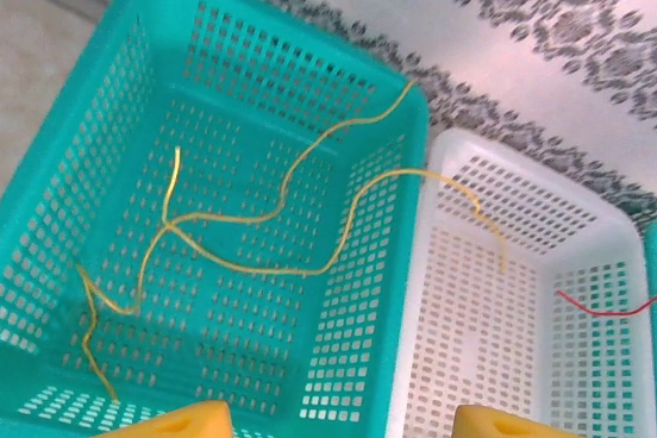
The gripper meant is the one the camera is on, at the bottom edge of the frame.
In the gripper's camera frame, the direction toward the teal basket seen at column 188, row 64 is up.
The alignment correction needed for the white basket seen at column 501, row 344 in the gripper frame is 17.0 cm to the right and 23.1 cm down.
